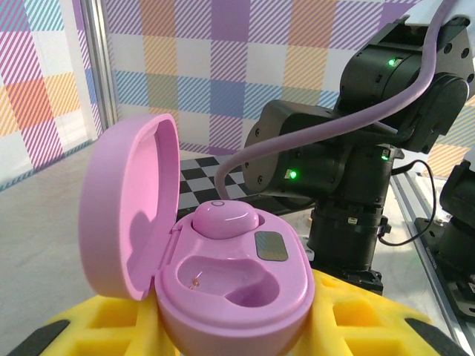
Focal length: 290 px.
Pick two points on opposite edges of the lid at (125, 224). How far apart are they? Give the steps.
Real span: about 4.0 cm
Opposite edges: (117, 296), (139, 117)
Span in the image = sqrt((139 - 117)^2 + (296 - 117)^2) = 180 px
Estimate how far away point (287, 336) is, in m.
0.061
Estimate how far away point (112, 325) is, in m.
0.068
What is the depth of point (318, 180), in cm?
21.1
